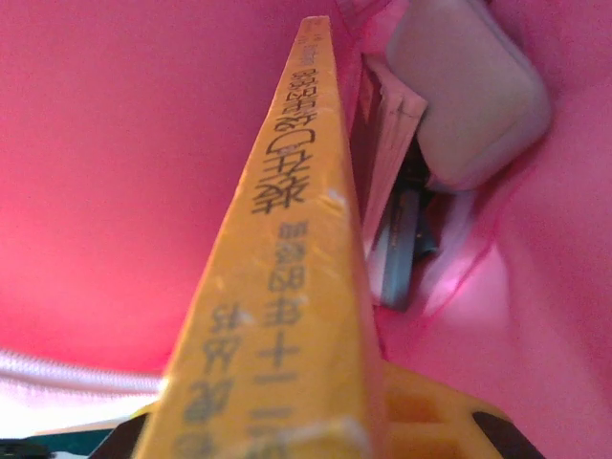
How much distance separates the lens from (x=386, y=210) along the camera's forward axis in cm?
31.1

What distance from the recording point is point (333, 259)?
0.06 metres

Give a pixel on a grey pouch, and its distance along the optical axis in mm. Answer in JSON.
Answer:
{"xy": [469, 91], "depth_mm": 241}

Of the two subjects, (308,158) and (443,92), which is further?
(443,92)

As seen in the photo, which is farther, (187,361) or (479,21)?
(479,21)

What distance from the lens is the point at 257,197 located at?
76 mm

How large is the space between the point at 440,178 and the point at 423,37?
10.3 cm

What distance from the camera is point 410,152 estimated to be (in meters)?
0.29

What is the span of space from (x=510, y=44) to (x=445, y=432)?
0.787 ft

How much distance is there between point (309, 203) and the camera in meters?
0.07

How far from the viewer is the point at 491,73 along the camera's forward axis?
227 mm

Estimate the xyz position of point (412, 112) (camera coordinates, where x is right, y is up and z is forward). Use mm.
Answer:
(77, 88, 272)

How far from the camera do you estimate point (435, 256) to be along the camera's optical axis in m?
0.31

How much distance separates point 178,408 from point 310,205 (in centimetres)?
4.1

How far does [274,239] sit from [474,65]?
23.1 centimetres

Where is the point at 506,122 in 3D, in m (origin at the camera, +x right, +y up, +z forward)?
(0.119, 0.066, 0.222)

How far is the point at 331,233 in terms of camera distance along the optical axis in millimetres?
65

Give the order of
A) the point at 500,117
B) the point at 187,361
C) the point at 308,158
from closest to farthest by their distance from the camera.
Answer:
1. the point at 187,361
2. the point at 308,158
3. the point at 500,117
